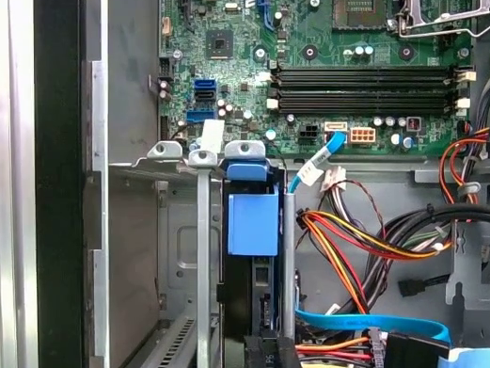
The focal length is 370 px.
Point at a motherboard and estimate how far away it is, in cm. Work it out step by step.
Pixel: (297, 60)
Opposite edges: (161, 67), (466, 67)
Size in the image = 466 − 161 = 305 px
Real size ≈ 23.4 cm
Distance = focal length × real size ÷ size in the image = 370 × 23.4 ÷ 305 = 28.4 cm
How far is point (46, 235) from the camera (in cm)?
14.6
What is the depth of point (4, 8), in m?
0.319
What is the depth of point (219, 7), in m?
0.294
